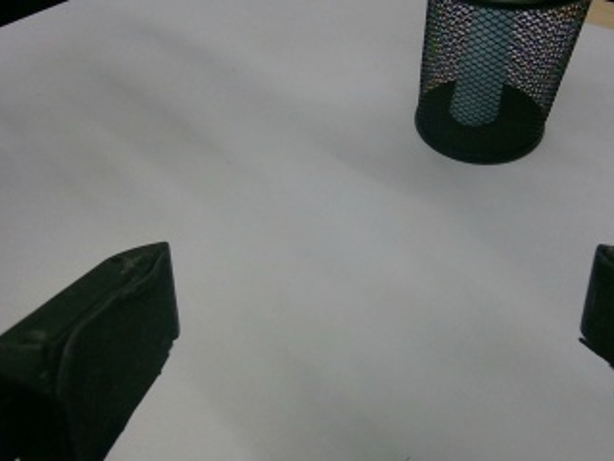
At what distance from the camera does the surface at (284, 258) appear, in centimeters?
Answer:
around 22.3 cm
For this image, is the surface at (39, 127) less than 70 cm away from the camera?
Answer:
yep
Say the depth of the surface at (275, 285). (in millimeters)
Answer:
around 214 mm
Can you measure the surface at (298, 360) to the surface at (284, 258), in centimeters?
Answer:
around 5.6 cm
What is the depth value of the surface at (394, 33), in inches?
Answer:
around 13.8 in
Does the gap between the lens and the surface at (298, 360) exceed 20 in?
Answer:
nope
